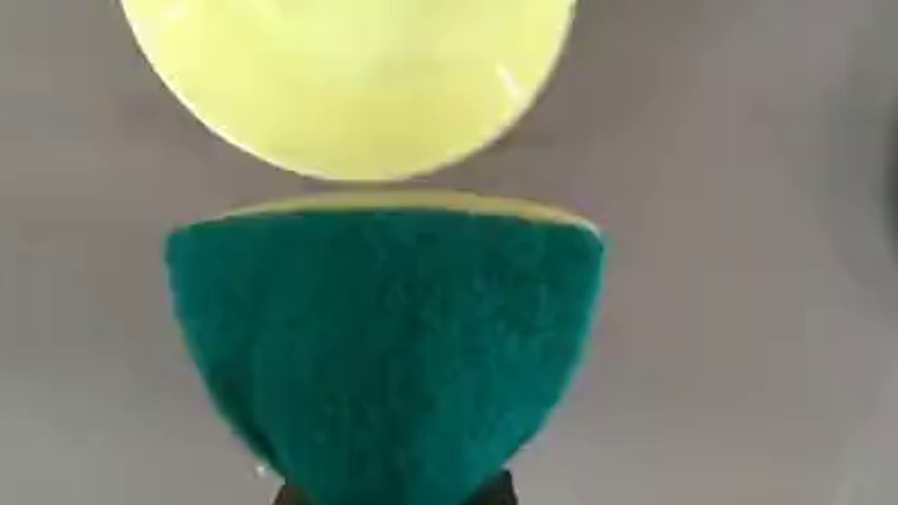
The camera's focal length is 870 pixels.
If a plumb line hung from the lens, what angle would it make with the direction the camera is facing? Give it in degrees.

32°

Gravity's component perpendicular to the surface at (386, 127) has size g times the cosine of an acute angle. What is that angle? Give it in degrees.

71°

